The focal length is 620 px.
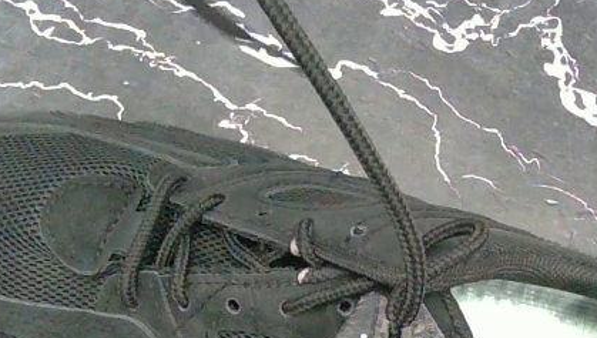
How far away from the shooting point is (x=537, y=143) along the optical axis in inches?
10.96

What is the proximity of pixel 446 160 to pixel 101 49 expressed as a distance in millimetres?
156

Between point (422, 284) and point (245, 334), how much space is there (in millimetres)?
49

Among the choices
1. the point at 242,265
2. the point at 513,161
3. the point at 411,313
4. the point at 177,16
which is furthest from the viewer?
the point at 177,16

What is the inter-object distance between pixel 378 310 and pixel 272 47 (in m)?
0.181

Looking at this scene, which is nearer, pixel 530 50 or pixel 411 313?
pixel 411 313

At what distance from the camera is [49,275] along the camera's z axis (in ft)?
0.594

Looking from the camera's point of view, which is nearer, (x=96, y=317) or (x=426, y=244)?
(x=426, y=244)

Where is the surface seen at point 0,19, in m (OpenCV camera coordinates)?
(-0.122, -0.061, 0.289)

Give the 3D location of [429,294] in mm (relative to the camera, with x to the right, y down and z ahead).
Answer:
(33, 32, 151)

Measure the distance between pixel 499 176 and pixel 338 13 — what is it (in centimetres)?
10.8

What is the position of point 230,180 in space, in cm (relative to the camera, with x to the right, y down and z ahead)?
(-1.9, 0.4, 18.8)

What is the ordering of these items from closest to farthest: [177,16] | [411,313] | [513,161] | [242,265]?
[411,313]
[242,265]
[513,161]
[177,16]

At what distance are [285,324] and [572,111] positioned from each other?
198 millimetres

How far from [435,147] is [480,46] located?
0.202 feet

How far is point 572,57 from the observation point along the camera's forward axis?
299 mm

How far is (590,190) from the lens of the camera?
270 mm

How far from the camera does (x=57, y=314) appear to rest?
18.0cm

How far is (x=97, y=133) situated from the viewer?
0.665ft

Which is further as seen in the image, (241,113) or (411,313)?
(241,113)

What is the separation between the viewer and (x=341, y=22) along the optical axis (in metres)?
0.298

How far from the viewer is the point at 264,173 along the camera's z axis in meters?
0.192

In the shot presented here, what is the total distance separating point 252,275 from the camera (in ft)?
0.533
